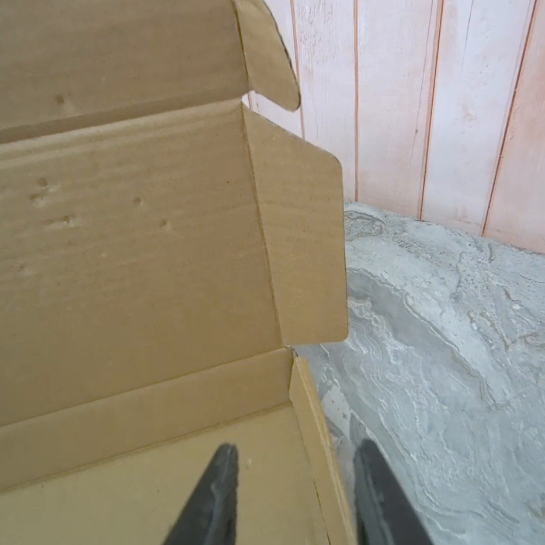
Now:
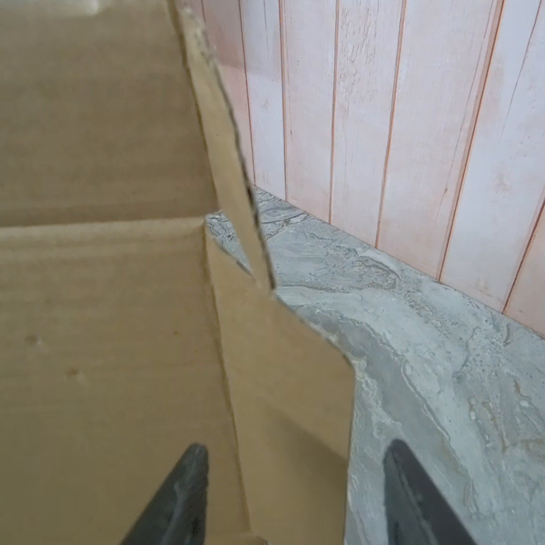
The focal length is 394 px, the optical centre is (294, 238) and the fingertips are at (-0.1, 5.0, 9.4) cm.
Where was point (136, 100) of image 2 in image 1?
[205, 24]
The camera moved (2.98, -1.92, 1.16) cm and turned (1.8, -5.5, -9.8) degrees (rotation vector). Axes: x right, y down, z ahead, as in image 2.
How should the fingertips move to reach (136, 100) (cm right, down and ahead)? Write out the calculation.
Same point in image 1: (205, 24)
Lens distortion: small
Without the rotation = (205, 24) rotated by (-1.8, 5.5, 9.8) degrees = (280, 34)
Parallax in x = 280 - 136 = 144 px
Pixels from centre = 280 - 294 = -14 px
Depth = (focal length * move right - pixels from centre * move ahead) / parallax = (394 * 2.98 - (-14) * 1.16) / 144 = (1174.12 - (-16.24)) / 144 = 1190.36 / 144 = 8.3 cm
Right of the camera ≈ -3.3 cm
Down from the camera ≈ -2.7 cm
Offset = (right, down, depth) - fingertips = (-3.3, -2.7, 8.3) - (-0.1, 5.0, 9.4) = (-3.2, -7.7, -1.1) cm
If I closed now, would that point be between the fingertips? no
